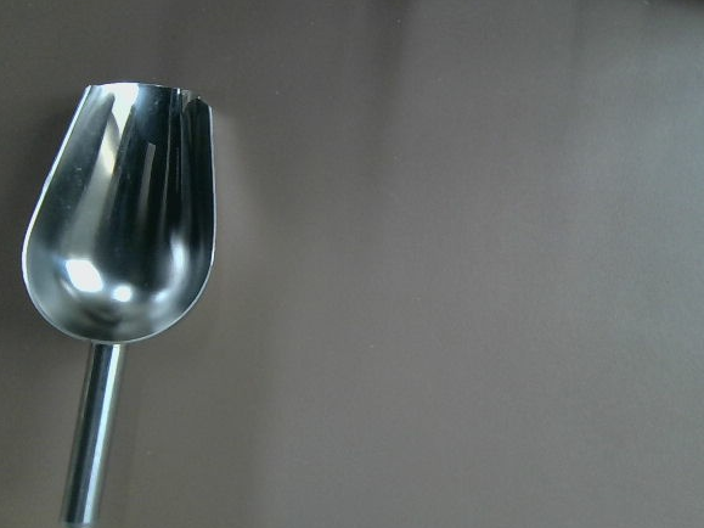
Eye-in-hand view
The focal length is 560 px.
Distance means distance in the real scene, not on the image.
How far is it from point <309, 410> over to point <293, 324>? Reply in plain English.
roughly 53 mm
What's the depth to point <276, 378>? Reply in plain English.
I'd say 336 mm.
Looking at this photo, what's the depth of point <309, 410>? Reply in plain English.
337 mm from the camera.
If I'm looking through this camera, how far away is point <486, 296>? Reply in plain English.
334 mm or so.
What's the camera depth reading for point <308, 522>? Reply in plain English.
Approximately 341 mm.
